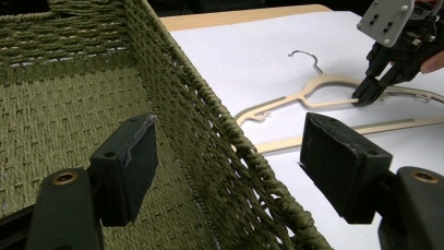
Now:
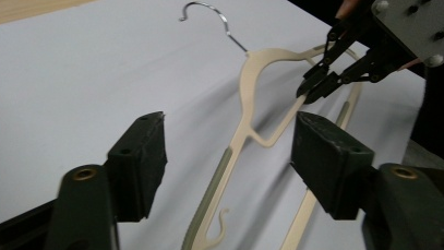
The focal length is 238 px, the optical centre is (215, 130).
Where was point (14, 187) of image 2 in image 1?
hidden
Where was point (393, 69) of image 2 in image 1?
moved
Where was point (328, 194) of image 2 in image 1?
on the gripper
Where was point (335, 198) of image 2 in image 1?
on the gripper
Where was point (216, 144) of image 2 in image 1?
hidden
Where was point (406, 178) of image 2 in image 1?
on the gripper
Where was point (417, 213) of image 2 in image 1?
on the gripper
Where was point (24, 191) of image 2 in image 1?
hidden
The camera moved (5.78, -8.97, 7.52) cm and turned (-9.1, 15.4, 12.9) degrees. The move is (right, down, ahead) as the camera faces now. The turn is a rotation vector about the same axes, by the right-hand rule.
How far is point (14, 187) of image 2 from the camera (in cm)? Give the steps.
Match in image 1: hidden, so can't triangulate
Depth ≈ 19.8 cm
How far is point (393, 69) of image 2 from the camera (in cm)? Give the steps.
Match in image 1: it moved, so can't triangulate
Depth ≈ 20.5 cm
